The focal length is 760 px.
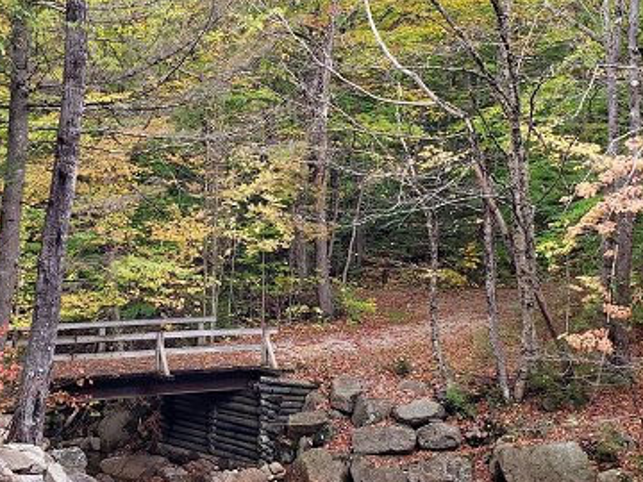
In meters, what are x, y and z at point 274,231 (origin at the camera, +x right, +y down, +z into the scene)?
(-1.35, -0.28, 21.23)

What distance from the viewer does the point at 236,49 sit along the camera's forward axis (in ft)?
52.7

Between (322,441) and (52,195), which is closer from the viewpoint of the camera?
(52,195)

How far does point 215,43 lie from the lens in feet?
51.2

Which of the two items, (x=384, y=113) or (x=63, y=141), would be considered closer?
(x=63, y=141)

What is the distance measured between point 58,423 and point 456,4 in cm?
1351

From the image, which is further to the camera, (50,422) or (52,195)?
(50,422)

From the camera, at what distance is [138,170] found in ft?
54.2

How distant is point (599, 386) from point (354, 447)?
4.36 metres

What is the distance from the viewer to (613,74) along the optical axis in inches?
557

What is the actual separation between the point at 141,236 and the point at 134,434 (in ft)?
16.0

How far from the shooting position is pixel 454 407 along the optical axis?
568 inches

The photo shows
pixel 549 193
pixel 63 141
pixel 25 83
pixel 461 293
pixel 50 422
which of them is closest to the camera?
pixel 63 141

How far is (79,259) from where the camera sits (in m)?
15.8

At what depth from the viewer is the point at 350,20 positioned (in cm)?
2008

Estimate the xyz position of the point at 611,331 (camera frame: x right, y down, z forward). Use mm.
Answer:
(5161, 1607, 14539)

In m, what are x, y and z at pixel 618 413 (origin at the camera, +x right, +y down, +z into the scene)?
(4.79, 2.80, 13.24)

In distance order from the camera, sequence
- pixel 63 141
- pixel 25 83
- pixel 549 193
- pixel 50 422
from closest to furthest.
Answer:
pixel 63 141 → pixel 25 83 → pixel 50 422 → pixel 549 193

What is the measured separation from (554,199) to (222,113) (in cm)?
967

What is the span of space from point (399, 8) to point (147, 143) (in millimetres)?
7523

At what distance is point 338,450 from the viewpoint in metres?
14.2

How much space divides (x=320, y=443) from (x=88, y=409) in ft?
17.8

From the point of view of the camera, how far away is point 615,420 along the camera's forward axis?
42.3ft
